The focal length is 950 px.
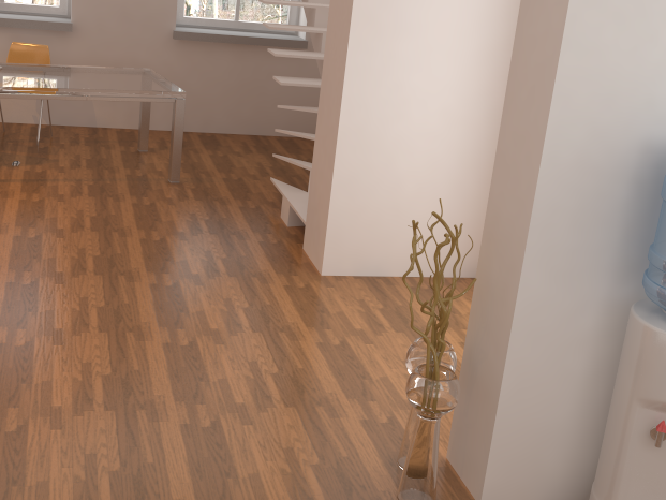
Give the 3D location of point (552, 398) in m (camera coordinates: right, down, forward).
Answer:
(0.83, 0.56, 3.68)

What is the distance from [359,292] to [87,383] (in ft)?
6.50

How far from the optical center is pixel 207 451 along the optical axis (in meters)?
3.89

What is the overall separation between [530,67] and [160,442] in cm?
208

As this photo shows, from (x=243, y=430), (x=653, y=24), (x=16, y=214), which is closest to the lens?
(x=653, y=24)

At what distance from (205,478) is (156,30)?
245 inches

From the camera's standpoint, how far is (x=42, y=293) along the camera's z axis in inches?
205

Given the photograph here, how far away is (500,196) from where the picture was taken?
3.62 meters

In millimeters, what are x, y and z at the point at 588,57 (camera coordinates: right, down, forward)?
(864, -654, 3235)

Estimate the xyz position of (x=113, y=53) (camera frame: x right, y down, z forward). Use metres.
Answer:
(-2.12, -1.90, 8.99)

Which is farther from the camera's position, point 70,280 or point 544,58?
point 70,280

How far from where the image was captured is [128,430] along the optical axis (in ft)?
13.0

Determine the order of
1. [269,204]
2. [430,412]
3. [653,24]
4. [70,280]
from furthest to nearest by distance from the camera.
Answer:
[269,204] > [70,280] > [430,412] > [653,24]

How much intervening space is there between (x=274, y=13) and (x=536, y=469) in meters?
8.57

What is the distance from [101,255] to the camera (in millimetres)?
5849

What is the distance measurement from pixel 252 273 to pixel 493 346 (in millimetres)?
2486

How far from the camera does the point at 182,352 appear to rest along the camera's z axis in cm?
472

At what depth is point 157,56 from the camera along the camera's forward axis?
9112 millimetres

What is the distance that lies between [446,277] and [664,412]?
9.54ft

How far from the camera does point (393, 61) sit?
5625 mm

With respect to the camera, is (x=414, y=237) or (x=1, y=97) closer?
(x=414, y=237)

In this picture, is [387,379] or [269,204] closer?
[387,379]

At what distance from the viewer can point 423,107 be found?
5.77 meters
